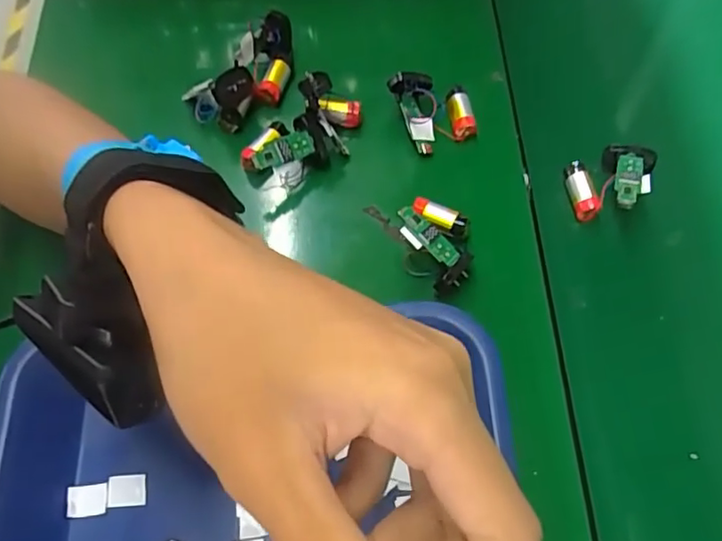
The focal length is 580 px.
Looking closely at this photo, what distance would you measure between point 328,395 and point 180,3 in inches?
17.35

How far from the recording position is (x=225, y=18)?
494mm

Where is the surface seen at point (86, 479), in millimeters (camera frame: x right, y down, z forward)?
(-142, 109, 295)

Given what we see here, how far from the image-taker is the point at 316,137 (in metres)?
0.391

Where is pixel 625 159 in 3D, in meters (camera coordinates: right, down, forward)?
(0.172, -0.070, 0.381)

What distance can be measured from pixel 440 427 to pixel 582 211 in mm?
287

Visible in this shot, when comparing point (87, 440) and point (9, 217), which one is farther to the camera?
point (9, 217)

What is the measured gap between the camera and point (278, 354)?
0.489 ft

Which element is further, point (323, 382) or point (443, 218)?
point (443, 218)

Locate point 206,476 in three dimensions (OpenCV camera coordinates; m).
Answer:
(-0.080, 0.107, 0.294)

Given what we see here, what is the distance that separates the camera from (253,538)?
0.280 meters

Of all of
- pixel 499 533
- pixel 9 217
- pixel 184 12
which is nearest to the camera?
pixel 499 533

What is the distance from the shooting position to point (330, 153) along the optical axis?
1.274ft

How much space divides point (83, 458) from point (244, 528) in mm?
92

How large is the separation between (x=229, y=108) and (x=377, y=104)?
0.471 feet

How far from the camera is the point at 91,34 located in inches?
20.17

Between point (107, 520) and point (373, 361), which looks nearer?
point (373, 361)

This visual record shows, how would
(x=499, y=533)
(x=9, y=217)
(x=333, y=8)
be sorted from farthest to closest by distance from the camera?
1. (x=333, y=8)
2. (x=9, y=217)
3. (x=499, y=533)

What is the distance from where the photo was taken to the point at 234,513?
0.287 m

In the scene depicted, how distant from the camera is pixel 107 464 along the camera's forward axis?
0.970 ft

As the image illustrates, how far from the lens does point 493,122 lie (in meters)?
0.413

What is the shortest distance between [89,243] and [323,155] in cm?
20.7

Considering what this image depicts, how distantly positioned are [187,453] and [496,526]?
213mm
